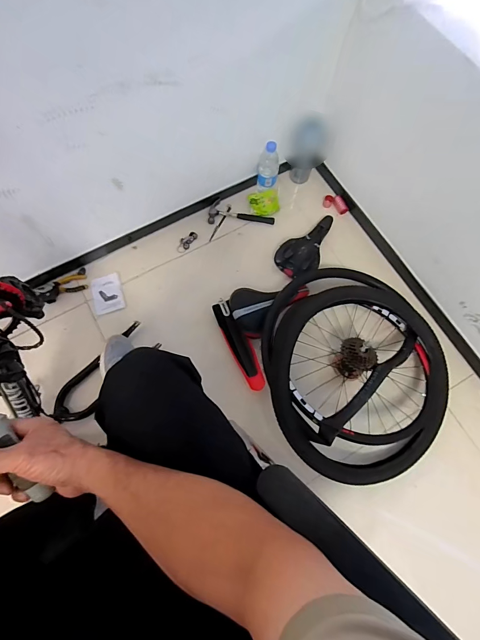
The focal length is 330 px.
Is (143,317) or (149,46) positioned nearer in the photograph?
(149,46)

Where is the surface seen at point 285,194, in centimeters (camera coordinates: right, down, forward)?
(17.5, -48.5, 128.0)

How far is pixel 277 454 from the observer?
3.008 feet

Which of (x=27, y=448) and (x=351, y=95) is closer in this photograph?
(x=27, y=448)

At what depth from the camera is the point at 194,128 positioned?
2.979 ft

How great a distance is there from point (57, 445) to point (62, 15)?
28.70 inches

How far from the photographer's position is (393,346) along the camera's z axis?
0.98 m

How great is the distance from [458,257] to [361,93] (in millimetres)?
519

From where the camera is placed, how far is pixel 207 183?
104.2 centimetres

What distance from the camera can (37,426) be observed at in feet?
1.29

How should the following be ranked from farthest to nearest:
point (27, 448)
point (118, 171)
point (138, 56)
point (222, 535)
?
point (118, 171) → point (138, 56) → point (27, 448) → point (222, 535)

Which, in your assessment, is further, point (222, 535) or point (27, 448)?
point (27, 448)

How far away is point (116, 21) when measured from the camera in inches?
26.17

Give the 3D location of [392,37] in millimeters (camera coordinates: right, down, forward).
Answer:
(349, -645, 756)

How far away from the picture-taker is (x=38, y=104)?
24.89 inches

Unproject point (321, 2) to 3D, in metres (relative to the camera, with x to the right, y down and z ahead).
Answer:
(0.202, -0.792, 0.826)

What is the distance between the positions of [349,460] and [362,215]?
31.00 inches

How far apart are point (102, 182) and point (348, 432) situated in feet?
2.88

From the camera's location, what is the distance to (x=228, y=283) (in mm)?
1057

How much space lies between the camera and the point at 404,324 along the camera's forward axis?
1.01m

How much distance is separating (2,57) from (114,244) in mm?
552

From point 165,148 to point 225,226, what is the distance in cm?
32.1

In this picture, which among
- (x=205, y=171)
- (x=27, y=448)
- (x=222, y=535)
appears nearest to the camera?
(x=222, y=535)
